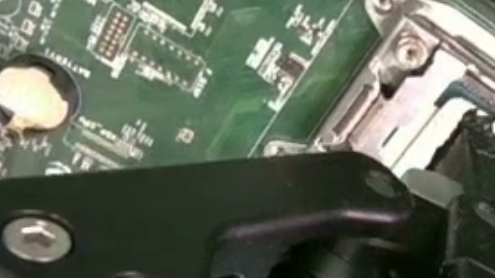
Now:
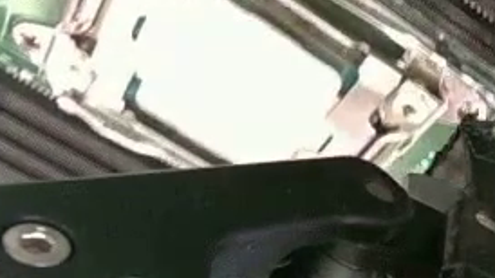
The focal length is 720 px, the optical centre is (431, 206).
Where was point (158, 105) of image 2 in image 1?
hidden
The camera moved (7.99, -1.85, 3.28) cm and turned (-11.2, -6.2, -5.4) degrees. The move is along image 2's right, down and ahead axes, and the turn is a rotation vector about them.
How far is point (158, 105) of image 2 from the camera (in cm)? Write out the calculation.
Match in image 1: hidden, so can't triangulate
Depth by eye ≈ 17.5 cm
